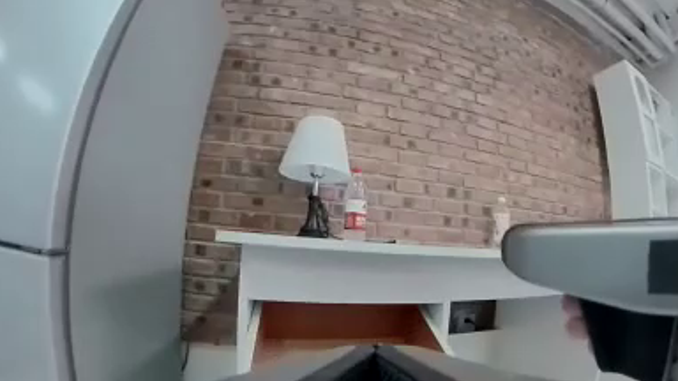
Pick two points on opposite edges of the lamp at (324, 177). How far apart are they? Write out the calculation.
Actual span ≈ 19.0 cm
Endpoints: (286, 177), (348, 177)
Apparent span = 348 − 286 = 62 px
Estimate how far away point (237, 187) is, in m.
0.85
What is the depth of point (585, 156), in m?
1.29
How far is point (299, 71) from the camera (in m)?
0.93
